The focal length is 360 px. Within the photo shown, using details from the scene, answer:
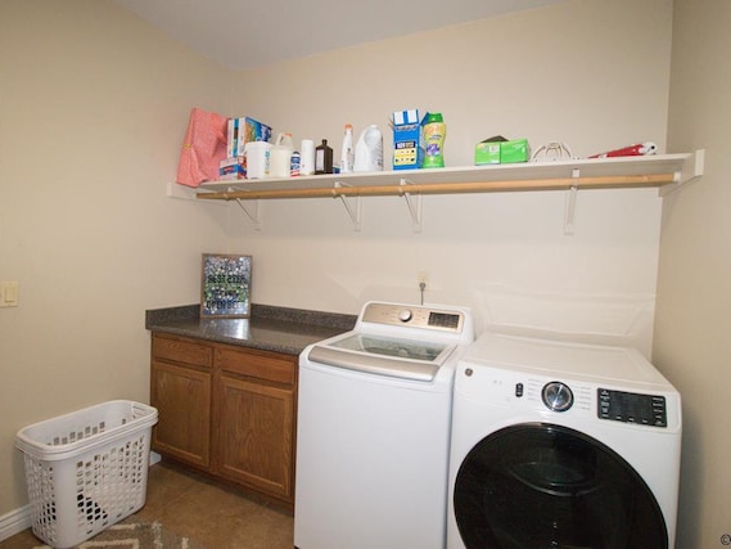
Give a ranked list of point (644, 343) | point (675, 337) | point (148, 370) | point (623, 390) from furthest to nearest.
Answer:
point (148, 370) > point (644, 343) > point (675, 337) > point (623, 390)

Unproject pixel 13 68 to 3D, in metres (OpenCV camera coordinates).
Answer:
(-1.52, -0.89, 1.54)

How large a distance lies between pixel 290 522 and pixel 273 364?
79 centimetres

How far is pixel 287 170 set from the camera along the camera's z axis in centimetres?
201

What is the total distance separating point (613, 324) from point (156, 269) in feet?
8.16

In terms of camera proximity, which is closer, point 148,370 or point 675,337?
point 675,337

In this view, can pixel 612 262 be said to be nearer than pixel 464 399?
No

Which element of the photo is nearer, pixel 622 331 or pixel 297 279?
pixel 622 331

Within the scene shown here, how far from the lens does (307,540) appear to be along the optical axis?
1.51 m

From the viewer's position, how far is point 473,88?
191cm

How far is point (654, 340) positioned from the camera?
1603mm

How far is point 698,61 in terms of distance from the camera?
127cm

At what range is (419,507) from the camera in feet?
4.20

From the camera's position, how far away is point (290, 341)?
1.82 meters

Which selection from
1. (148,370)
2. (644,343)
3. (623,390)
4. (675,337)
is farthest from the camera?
(148,370)

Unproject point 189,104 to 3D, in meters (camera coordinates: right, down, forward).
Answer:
(-1.14, -1.10, 2.31)

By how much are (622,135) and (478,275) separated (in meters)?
0.90

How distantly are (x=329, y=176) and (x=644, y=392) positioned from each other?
154 centimetres

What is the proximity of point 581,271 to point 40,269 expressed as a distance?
2.54m

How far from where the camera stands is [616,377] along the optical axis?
3.80 feet

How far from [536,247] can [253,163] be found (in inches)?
62.9

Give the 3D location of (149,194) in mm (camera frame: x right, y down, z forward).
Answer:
(-1276, -471, 2114)

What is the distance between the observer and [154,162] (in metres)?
2.13
